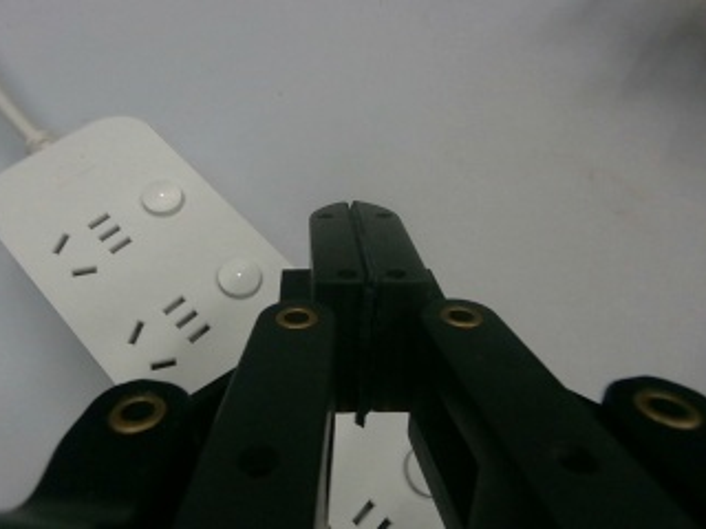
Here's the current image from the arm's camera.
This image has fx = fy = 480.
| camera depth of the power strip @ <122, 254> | 0.156 m |
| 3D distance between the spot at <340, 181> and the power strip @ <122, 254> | 0.106 m |
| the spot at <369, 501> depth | 0.136 m |
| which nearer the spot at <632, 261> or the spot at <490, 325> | the spot at <490, 325> |
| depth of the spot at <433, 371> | 0.074 m |
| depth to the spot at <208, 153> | 0.219 m |
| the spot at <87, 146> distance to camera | 0.172 m |
